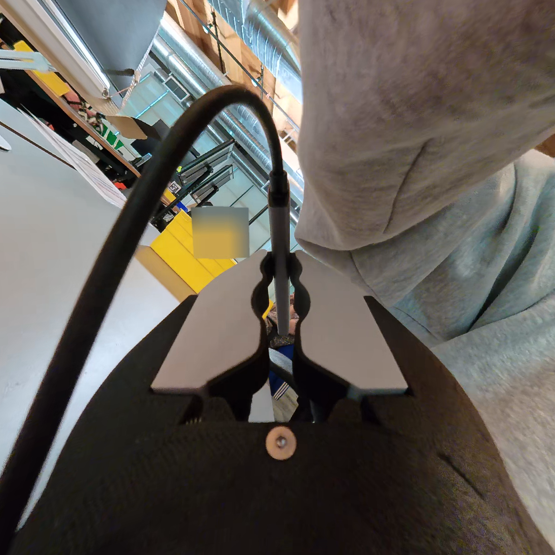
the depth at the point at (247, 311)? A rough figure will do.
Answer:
0.09 m.
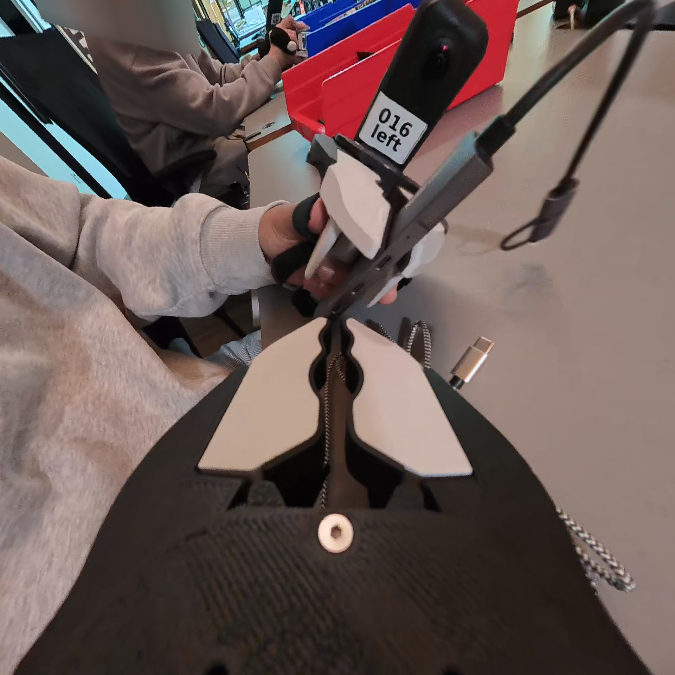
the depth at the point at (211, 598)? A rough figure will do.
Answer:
0.04 m.
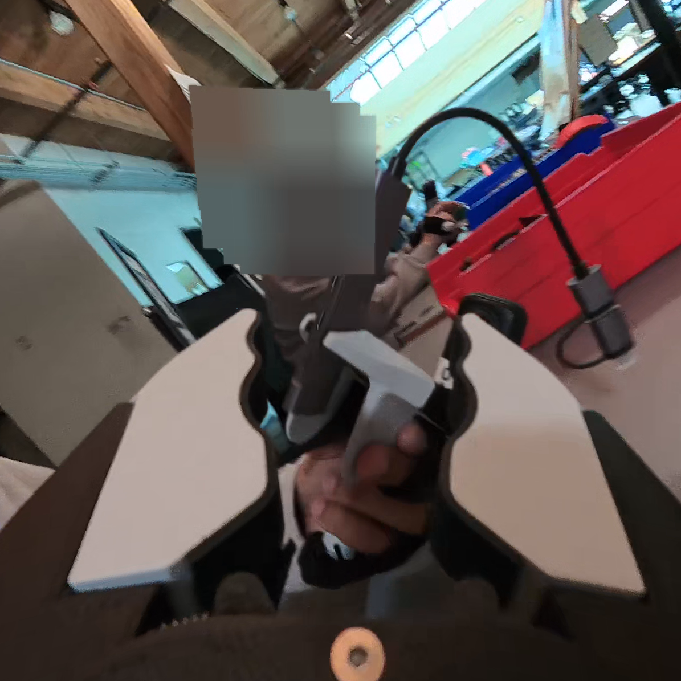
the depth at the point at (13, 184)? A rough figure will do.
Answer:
4.12 m.
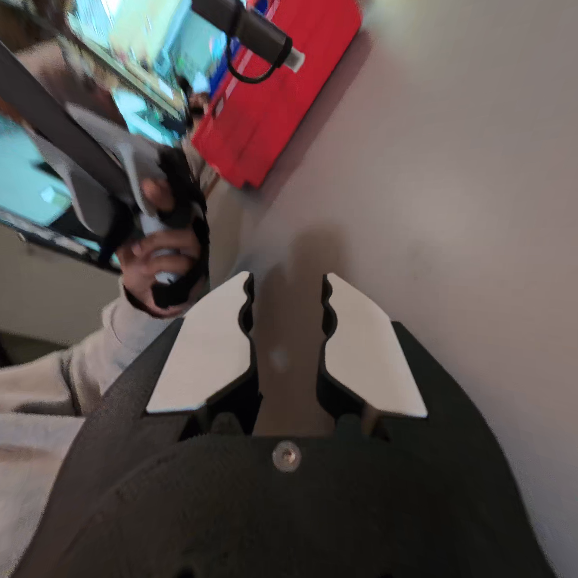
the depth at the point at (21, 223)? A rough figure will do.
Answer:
0.69 m.
